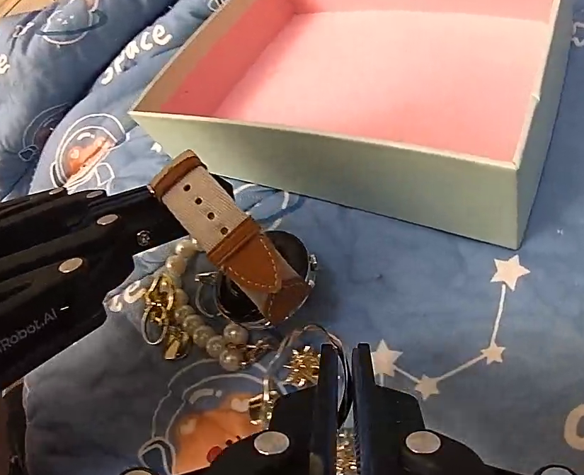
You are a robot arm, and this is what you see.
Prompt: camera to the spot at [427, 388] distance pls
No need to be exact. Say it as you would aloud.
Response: Thirteen centimetres.

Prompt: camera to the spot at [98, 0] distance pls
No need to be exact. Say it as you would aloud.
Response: Twenty-nine centimetres.

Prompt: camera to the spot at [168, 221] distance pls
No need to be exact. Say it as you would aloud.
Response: Fourteen centimetres.

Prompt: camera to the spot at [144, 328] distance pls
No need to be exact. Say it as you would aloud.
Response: Twenty centimetres.

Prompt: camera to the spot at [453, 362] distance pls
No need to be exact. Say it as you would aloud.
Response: Thirteen centimetres.

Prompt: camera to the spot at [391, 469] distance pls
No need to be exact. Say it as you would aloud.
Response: Seven centimetres.

